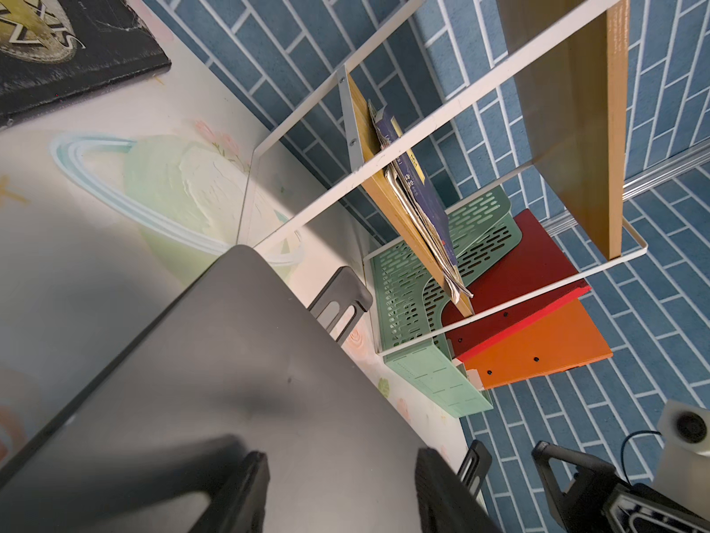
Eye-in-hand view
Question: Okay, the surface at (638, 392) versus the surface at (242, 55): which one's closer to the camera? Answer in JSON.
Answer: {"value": "surface at (242, 55)"}

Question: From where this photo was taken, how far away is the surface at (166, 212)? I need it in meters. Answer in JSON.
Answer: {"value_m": 0.259}

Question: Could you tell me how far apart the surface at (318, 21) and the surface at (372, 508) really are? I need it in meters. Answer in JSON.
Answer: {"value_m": 0.525}

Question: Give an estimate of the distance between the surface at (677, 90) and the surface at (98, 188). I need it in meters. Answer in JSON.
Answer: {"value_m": 0.906}

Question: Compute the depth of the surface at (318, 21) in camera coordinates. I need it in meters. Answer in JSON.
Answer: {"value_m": 0.437}

